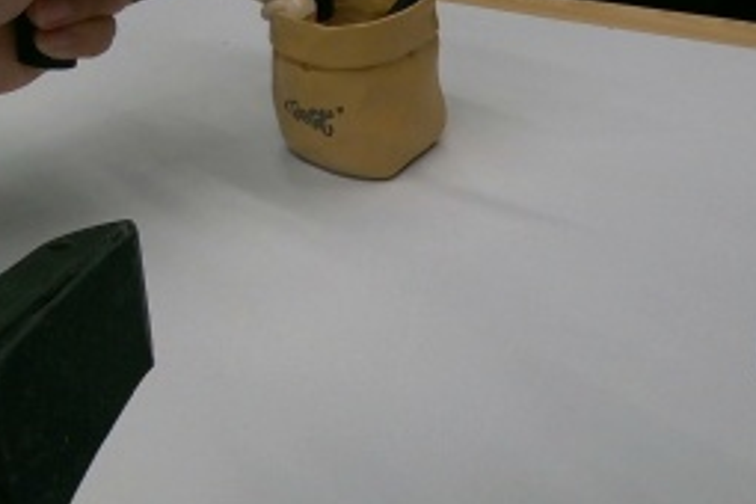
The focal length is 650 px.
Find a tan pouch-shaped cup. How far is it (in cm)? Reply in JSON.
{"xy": [360, 102], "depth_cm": 27.9}
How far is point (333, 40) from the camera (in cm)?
26.3
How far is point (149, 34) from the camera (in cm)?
50.0
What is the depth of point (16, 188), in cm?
33.2
